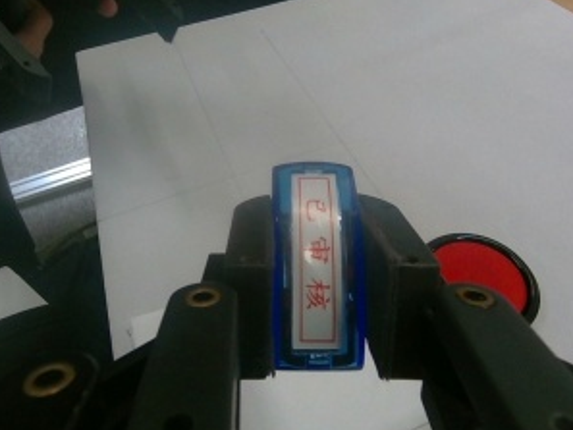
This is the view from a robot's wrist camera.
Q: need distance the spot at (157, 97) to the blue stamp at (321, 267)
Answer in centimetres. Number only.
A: 35.4
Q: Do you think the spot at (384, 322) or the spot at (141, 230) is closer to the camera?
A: spot at (384, 322)
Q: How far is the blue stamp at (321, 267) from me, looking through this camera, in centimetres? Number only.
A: 9.1
